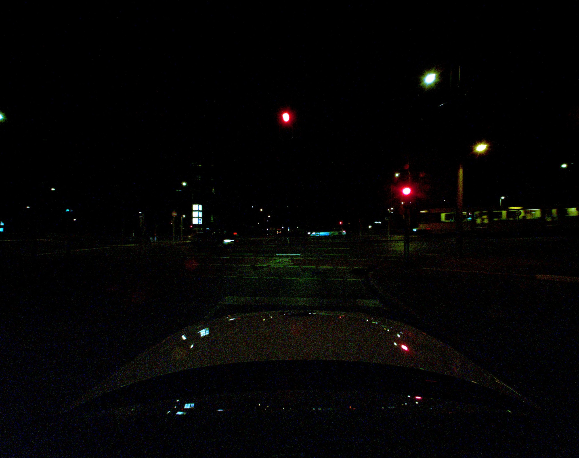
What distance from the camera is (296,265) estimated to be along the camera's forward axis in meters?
9.29

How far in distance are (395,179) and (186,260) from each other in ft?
167

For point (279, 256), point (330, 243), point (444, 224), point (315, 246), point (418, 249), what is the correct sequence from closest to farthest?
point (279, 256)
point (418, 249)
point (315, 246)
point (330, 243)
point (444, 224)

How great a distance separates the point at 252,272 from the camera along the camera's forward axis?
7.83 metres

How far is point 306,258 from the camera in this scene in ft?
37.8

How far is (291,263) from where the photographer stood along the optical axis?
32.2 ft

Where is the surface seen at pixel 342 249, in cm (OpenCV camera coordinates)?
(370, 159, 1622)

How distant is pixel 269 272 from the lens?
7827 millimetres

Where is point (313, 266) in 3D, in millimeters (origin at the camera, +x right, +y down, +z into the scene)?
(863, 1592, 9132)

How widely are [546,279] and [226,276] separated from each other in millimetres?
9045

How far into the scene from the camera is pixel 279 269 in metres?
8.55

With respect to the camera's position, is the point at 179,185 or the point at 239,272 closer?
the point at 239,272

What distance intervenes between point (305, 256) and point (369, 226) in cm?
5193

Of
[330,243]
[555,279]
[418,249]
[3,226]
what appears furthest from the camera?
[3,226]

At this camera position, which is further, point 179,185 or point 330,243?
point 179,185

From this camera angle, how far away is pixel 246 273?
7.63 m

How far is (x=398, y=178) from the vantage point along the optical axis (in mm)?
49090

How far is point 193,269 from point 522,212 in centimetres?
3117

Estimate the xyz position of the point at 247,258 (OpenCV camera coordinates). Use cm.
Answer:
(-249, 161, 1162)

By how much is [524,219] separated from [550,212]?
2.87 metres

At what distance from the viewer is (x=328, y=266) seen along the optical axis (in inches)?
359

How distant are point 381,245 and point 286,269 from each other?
42.4 feet

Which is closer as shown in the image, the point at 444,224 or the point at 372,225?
the point at 444,224
